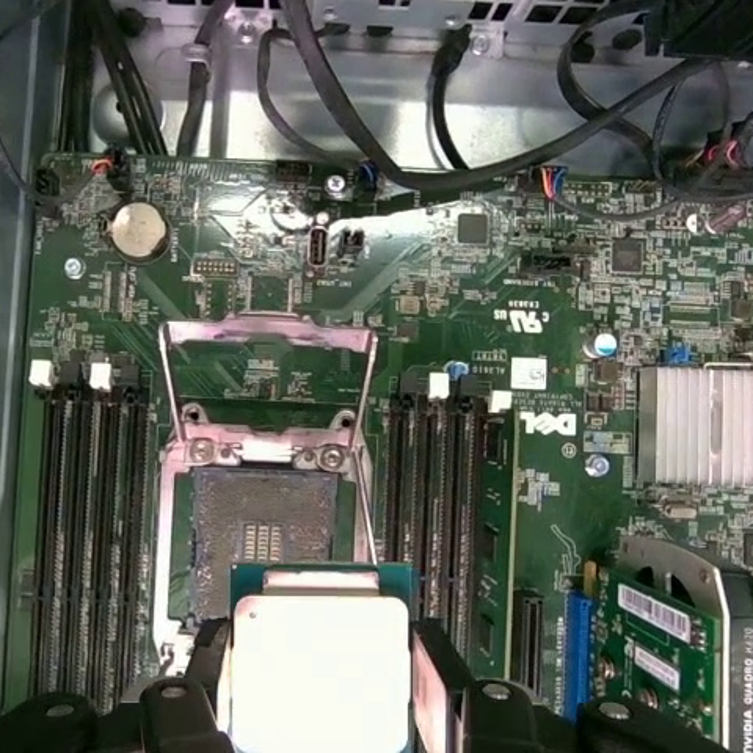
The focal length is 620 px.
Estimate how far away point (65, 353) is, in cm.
22.9
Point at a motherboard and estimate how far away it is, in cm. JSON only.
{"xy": [494, 391], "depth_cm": 20.9}
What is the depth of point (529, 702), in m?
0.103
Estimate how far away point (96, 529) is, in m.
0.223
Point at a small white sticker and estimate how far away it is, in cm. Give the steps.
Location: (648, 662)
Opposite edges: (634, 652), (680, 683)
Span in pixels = sqrt((680 - 634)^2 + (683 - 652)^2) = 55 px
Actual span: about 1.6 cm
Depth = focal length * actual span / span in pixels = 620 * 1.6 / 55 = 18.0 cm
